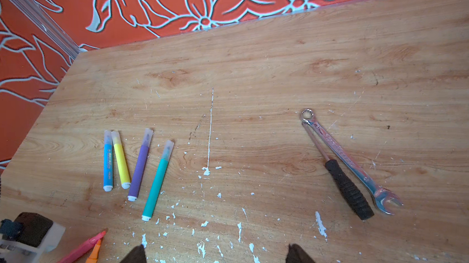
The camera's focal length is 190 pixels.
If the photo were rotated 180 degrees, would the blue pen located at [108, 164] be to the right or left of the dark-handled screwdriver located at [344, 182]?
(A) right
(B) left
=> A
Would the blue pen located at [108, 164] need a longer hook than the dark-handled screwdriver located at [344, 182] to pull it in to the camera?
(A) no
(B) yes
=> B
Which would a lidar pulse from the camera bounce back from later: the blue pen located at [108, 164] or the combination wrench located at [347, 159]?
(A) the combination wrench
(B) the blue pen
=> B
Which way could the dark-handled screwdriver located at [344, 182] slide in the image and risk hitting the blue pen located at [108, 164], left or right?
(A) right
(B) left
=> B
Turning the camera which way, right or left, would fail to move the combination wrench located at [347, 159] toward the centre of the frame?
(A) right
(B) left
=> B
